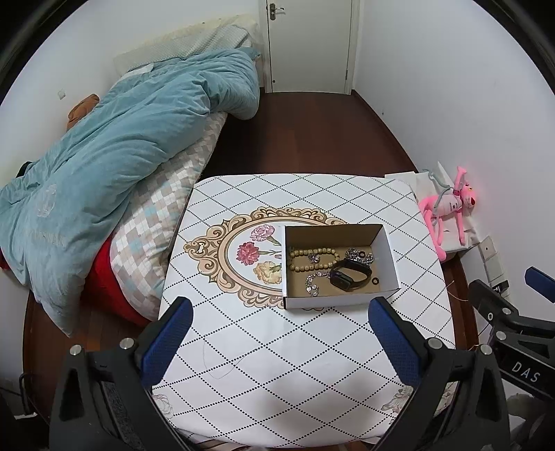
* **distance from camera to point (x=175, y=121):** 45.1 cm
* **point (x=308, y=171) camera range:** 117.4 cm
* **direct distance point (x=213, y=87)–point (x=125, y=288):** 69.2 cm
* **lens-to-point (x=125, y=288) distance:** 36.1 cm
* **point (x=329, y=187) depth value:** 48.3 cm
